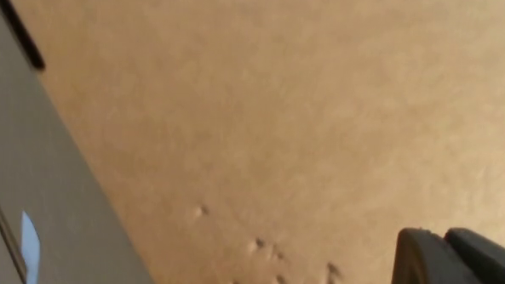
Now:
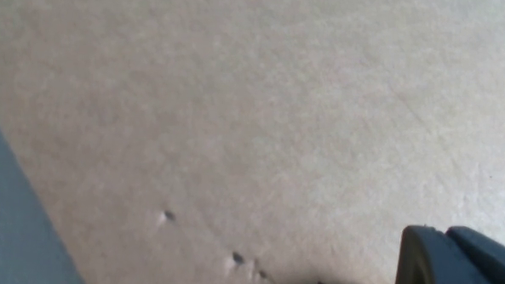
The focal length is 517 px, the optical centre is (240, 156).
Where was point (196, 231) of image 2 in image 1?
[226, 222]
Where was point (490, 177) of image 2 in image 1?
[497, 177]
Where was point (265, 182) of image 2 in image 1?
[284, 184]
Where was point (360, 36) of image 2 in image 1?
[374, 60]
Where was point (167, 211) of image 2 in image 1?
[202, 207]
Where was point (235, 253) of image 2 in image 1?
[257, 239]
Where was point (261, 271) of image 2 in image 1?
[278, 253]
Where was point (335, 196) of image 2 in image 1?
[345, 195]
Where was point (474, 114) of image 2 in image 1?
[485, 122]
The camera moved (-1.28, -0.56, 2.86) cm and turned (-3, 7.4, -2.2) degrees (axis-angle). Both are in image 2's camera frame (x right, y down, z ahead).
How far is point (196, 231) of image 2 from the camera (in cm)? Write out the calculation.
In image 1: (226, 222)
Lens distortion: small
With the camera's turn undone = (226, 222) rotated by (3, -7.4, 2.2) degrees = (157, 193)
Parallax in x = 157 − 196 = -39 px
Pixels from centre = 157 − 240 = -83 px
Depth = (focal length × move right − pixels from centre × move ahead) ÷ parallax = (517 × (-1.28) − (-83) × 2.86) ÷ (-39) = (-661.76 − (-237.38)) ÷ (-39) = -424.38 ÷ (-39) = 10.9 cm
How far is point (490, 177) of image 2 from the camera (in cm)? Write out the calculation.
In image 1: (497, 177)
Lens distortion: small
With the camera's turn undone = (497, 177) rotated by (3, -7.4, 2.2) degrees = (418, 158)
Parallax in x = 418 − 490 = -72 px
Pixels from centre = 418 − 240 = 178 px
Depth = (focal length × move right − pixels from centre × move ahead) ÷ parallax = (517 × (-1.28) − 178 × 2.86) ÷ (-72) = (-661.76 − 509.08) ÷ (-72) = -1170.84 ÷ (-72) = 16.3 cm
